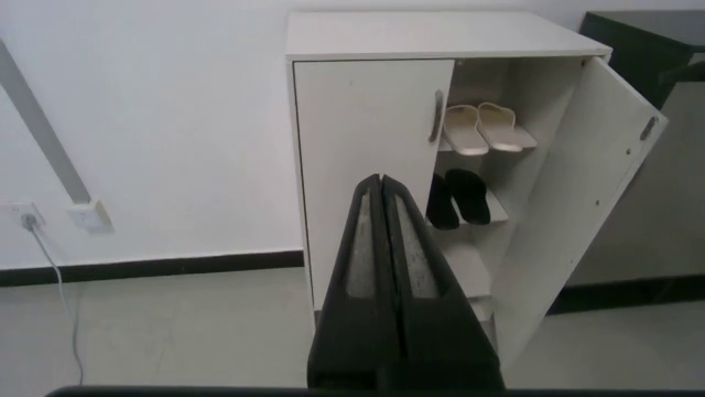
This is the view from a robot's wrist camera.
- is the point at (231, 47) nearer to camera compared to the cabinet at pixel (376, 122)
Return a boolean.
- false
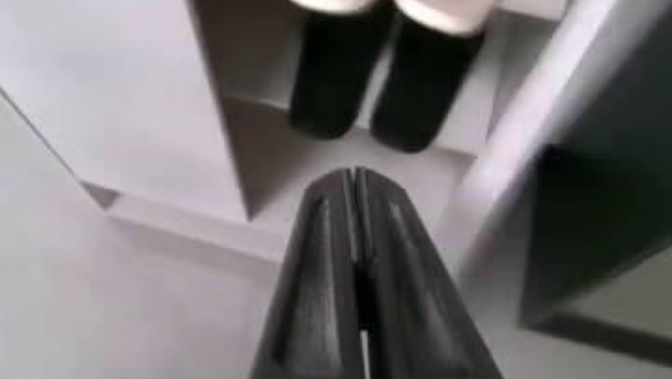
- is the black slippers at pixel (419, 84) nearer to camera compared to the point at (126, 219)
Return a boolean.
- true
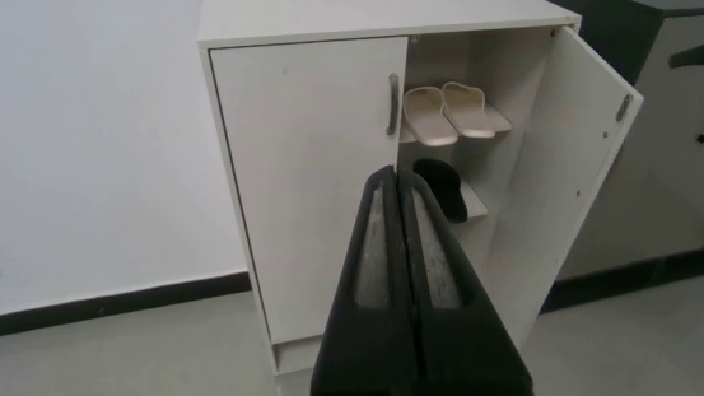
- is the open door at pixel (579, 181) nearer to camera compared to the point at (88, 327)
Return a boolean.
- true
